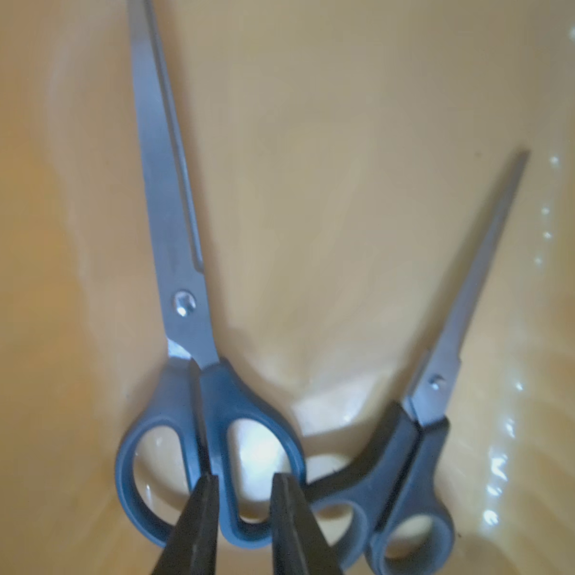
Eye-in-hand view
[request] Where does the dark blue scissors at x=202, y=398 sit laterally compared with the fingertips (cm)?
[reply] 1.7 centimetres left
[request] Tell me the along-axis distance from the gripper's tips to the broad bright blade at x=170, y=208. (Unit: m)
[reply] 0.035 metres
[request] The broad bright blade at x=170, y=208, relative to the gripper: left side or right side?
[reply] left
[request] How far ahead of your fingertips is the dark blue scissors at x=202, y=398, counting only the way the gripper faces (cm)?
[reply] 2.4 centimetres
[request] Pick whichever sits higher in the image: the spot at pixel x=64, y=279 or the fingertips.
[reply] the spot at pixel x=64, y=279
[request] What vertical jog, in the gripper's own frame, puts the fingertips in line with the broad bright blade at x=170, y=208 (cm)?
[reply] 6.7 centimetres up
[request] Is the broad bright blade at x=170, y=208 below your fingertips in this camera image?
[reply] no
